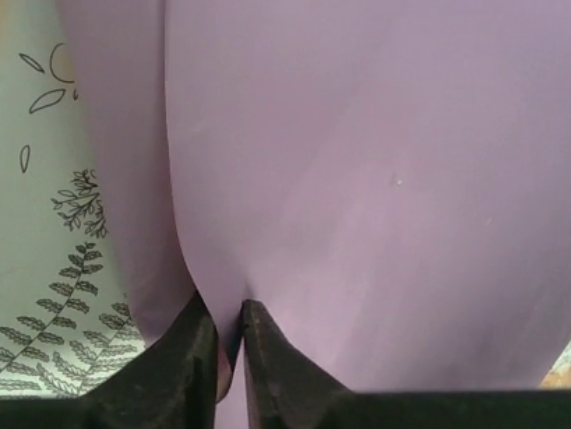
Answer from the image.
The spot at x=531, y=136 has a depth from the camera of 20.4 cm.
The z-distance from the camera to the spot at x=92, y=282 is 12.8 cm.
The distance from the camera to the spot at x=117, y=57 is 11.3 cm.
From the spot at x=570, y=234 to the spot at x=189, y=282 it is 18.2 cm.
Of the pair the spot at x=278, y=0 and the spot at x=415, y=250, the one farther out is the spot at x=415, y=250.
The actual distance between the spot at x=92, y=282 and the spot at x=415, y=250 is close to 11.0 cm.
